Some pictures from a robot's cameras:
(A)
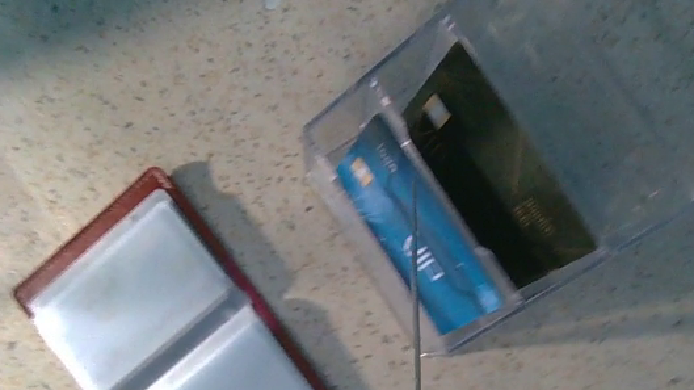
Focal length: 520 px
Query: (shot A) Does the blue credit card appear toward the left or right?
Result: right
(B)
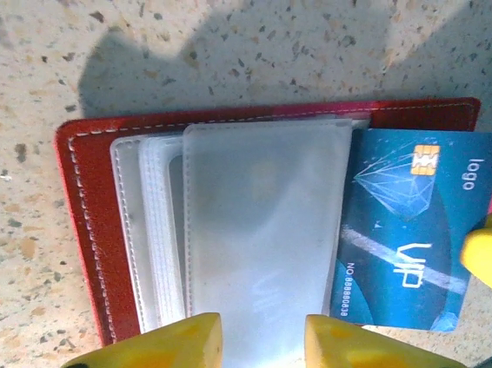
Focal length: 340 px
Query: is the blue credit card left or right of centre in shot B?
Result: right
